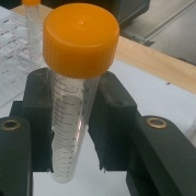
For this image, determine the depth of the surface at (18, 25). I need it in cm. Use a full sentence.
The distance between the lens and the surface at (18, 25) is 30.8 centimetres.

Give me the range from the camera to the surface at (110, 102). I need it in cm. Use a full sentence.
Relative to the camera, the surface at (110, 102) sits at a depth of 7.7 centimetres.

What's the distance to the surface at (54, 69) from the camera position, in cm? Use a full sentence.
Looking through the camera, the surface at (54, 69) is about 5.9 centimetres away.

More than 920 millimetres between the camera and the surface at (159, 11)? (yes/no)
yes

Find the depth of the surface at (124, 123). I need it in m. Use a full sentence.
The surface at (124, 123) lies at roughly 0.079 metres from the camera.

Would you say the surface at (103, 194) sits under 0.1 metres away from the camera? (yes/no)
no

